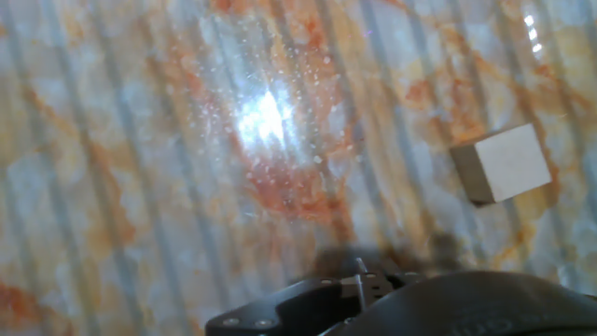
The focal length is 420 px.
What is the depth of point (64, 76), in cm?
43.8
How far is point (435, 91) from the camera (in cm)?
45.0
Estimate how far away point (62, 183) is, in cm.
43.7
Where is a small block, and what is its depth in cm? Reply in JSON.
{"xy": [500, 162], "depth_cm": 38.9}
